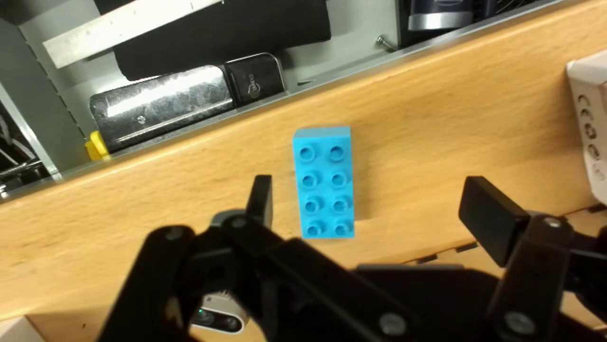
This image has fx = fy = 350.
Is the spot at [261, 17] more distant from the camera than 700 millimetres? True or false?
False.

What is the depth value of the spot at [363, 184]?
About 210 millimetres.

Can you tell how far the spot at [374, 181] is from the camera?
About 209 millimetres.

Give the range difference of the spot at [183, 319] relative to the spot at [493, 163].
About -109 millimetres.

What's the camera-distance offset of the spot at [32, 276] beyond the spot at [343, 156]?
About 82 millimetres.

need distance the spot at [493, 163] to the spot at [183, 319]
About 182 millimetres.

